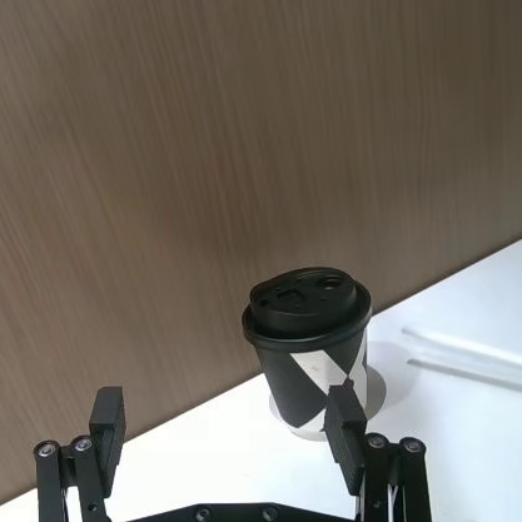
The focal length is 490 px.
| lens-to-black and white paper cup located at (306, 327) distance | 31.1 centimeters |
